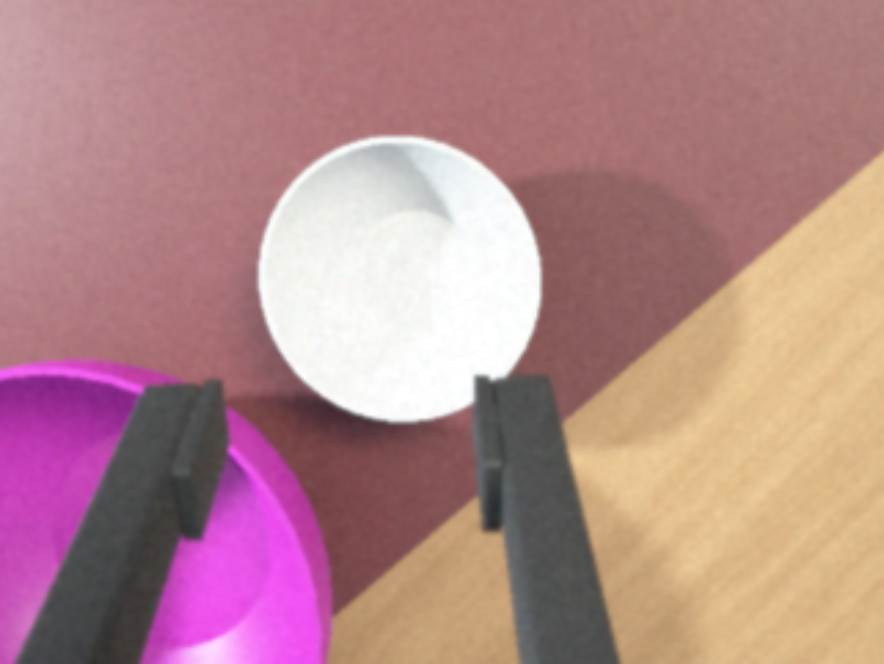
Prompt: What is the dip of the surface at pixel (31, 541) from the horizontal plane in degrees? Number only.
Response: 38

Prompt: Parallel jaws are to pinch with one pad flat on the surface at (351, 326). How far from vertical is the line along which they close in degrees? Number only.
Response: 50

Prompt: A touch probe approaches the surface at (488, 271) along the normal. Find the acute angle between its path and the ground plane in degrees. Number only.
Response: 41

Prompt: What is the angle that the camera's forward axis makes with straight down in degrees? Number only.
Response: 13

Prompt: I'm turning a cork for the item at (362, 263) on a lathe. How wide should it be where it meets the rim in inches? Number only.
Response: 3

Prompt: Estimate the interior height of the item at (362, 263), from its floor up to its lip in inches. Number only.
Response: 1

